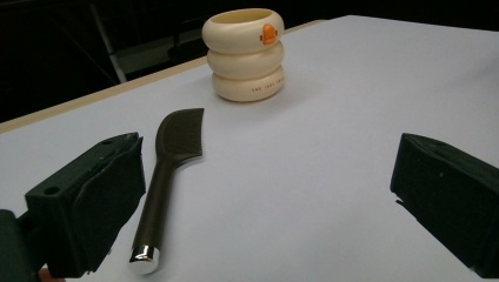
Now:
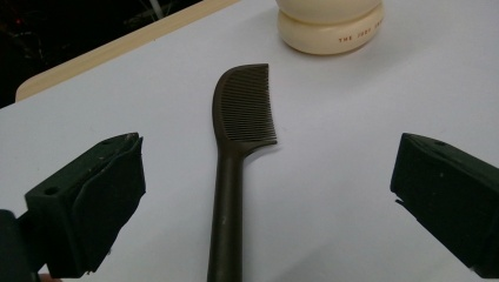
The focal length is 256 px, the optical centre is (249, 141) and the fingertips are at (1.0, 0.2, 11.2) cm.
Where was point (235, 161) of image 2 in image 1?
[169, 168]
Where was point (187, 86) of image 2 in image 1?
[138, 124]
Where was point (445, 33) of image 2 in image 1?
[327, 87]
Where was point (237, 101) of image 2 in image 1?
[178, 129]
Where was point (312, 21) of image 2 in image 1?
[232, 77]
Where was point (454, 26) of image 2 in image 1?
[333, 83]
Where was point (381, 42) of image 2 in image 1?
[285, 94]
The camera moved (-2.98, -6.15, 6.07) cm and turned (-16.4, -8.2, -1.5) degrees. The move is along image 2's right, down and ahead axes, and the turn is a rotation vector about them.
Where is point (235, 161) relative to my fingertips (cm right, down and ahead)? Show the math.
Same point in image 1: (169, 168)
Lens distortion: small
With the camera's turn undone = (169, 168) rotated by (16.4, 8.2, 1.5) degrees = (208, 93)
Parallax in y = 93 - 161 = -68 px
Pixels from centre = 93 - 141 = -48 px
Depth = (focal length × move down - pixels from centre × move ahead) / parallax = (256 × (-6.15) - (-48) × 6.07) / (-68) = (-1574.4 - (-291.36)) / (-68) = -1283.04 / (-68) = 18.9 cm
Right of the camera = (x - centre x) × depth / focal length = (235 - 249) × 18.9 / 256 = -1.0 cm
Down from the camera = (y - centre y) × depth / focal length = (161 - 141) × 18.9 / 256 = 1.5 cm
From the fingertips = (right, down, depth) - fingertips = (-1.0, 1.5, 18.9) - (1.0, 0.2, 11.2) = (-2.0, 1.3, 7.7) cm
Between the fingers? no
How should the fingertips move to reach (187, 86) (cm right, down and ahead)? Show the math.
Same point in image 1: (138, 124)
Lens distortion: small
With the camera's turn undone = (138, 124) rotated by (16.4, 8.2, 1.5) degrees = (175, 47)
Parallax in y = 47 - 86 = -39 px
Pixels from centre = 47 - 141 = -94 px
Depth = (focal length × move down - pixels from centre × move ahead) / parallax = (256 × (-6.15) - (-94) × 6.07) / (-39) = (-1574.4 - (-570.58)) / (-39) = -1003.82 / (-39) = 25.7 cm
Right of the camera = (x - centre x) × depth / focal length = (187 - 249) × 25.7 / 256 = -6.2 cm
Down from the camera = (y - centre y) × depth / focal length = (86 - 141) × 25.7 / 256 = -5.5 cm
From the fingertips = (right, down, depth) - fingertips = (-6.2, -5.5, 25.7) - (1.0, 0.2, 11.2) = (-7.2, -5.7, 14.5) cm
Between the fingers? no
